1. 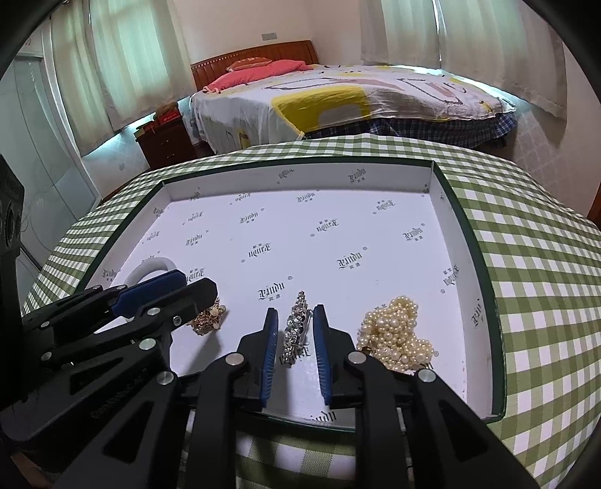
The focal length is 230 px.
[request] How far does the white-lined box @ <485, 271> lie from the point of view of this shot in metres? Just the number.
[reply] 0.097
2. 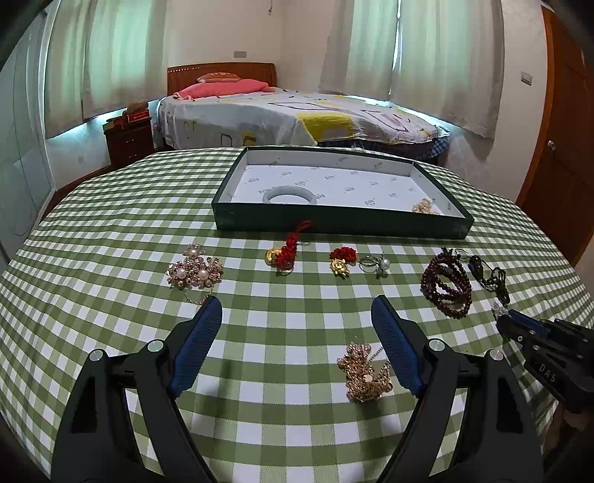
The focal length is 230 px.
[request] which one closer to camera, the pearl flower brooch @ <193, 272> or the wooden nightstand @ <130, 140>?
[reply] pearl flower brooch
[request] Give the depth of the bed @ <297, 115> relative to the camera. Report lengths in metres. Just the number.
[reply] 0.558
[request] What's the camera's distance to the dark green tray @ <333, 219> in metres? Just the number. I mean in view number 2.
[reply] 0.241
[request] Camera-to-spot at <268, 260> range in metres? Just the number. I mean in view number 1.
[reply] 0.179
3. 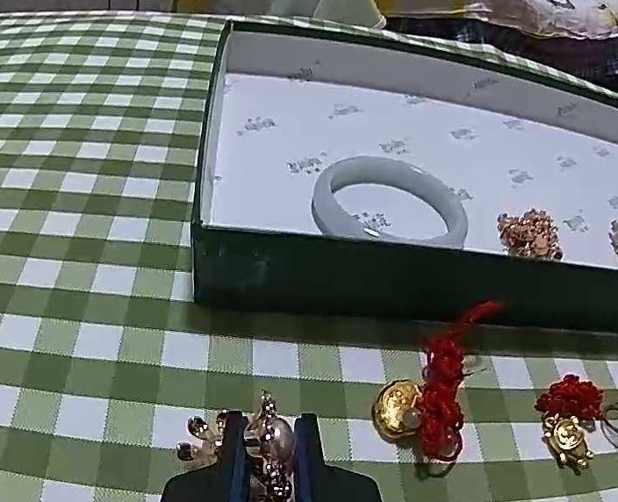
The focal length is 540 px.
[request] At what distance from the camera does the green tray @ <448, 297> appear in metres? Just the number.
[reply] 0.189
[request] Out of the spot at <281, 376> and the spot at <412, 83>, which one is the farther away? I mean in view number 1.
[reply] spot at <412, 83>
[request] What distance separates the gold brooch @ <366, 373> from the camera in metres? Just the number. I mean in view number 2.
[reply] 0.130
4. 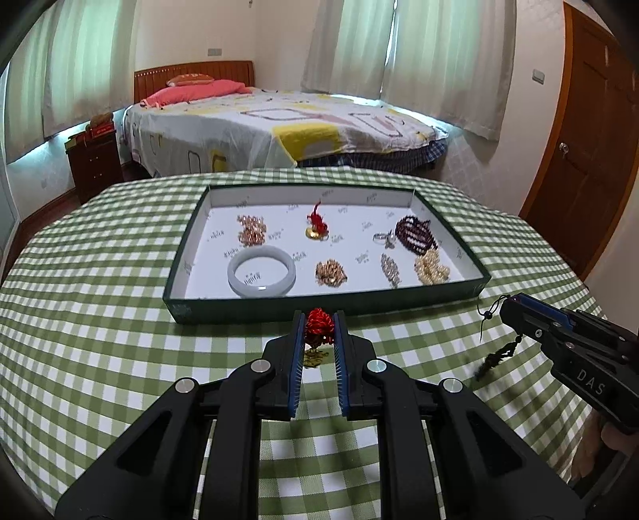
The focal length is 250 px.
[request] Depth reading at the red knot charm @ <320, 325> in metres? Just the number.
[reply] 0.120
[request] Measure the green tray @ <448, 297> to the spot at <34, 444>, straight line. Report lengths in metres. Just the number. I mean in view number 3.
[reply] 0.145
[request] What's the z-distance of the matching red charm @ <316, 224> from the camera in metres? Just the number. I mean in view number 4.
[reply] 0.316
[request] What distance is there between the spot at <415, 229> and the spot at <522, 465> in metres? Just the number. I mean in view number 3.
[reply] 0.115
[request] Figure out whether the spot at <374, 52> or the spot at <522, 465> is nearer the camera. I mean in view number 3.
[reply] spot at <522, 465>
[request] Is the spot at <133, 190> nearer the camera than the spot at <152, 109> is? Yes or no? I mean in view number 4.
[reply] yes
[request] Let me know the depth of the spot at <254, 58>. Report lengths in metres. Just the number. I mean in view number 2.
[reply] 2.163
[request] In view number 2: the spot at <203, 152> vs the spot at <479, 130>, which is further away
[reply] spot at <479, 130>
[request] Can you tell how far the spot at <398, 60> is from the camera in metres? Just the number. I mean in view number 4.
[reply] 1.276
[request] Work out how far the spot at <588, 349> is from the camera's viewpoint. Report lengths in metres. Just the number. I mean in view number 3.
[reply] 0.203
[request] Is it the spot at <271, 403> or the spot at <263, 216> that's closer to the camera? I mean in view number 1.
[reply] spot at <271, 403>
